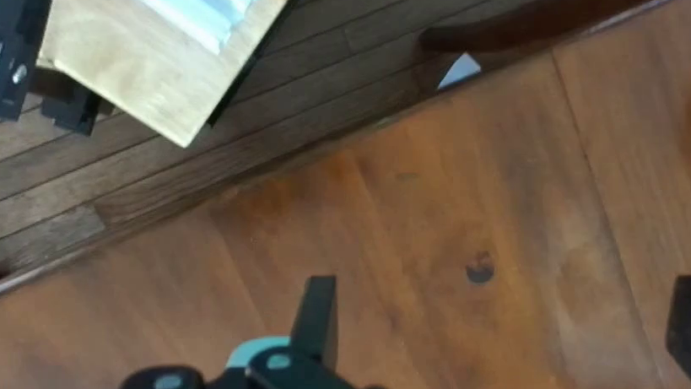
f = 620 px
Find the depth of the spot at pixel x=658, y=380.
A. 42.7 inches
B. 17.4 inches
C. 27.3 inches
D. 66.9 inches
B

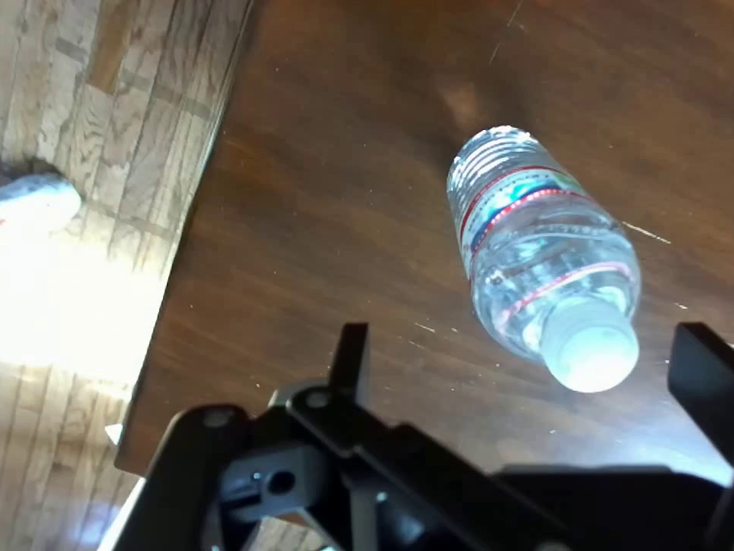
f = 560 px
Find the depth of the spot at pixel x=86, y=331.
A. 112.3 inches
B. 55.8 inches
B

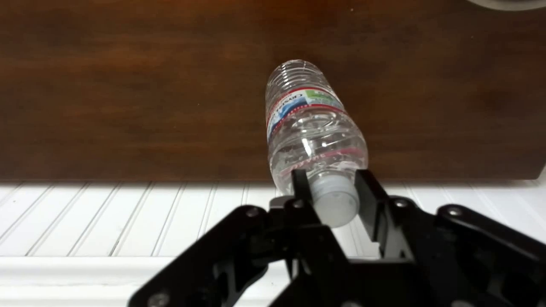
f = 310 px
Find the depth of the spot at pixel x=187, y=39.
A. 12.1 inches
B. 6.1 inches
A

